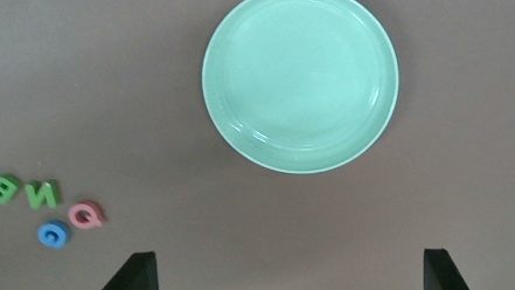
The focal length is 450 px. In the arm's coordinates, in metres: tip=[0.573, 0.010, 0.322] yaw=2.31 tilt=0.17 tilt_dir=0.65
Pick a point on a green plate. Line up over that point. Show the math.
Green plate: pixel (300, 66)
Going straight down, the gripper lands at: (310, 65)
Gap right in the image ≈ -0.011 m
Gap up in the image ≈ -0.001 m
Image right, in the arm's axes = (cos(yaw), sin(yaw)) = (cos(2.31), sin(2.31)) = (-0.674, 0.739)
Image up, in the arm's axes = (-sin(yaw), cos(yaw)) = (-0.739, -0.674)
Move = gap right · image right + gap up · image up = -0.011 · (-0.674, 0.739) + (-0.001) · (-0.739, -0.674) = (0.008, -0.007) m
Goal = tip + move = (0.573, 0.010) + (0.008, -0.007) = (0.581, 0.003) m
Length of the move = √(0.008² + (-0.007)²) = 0.011 m
Lined up already (within 0.02 m)? 0.011 < 0.02, so yes
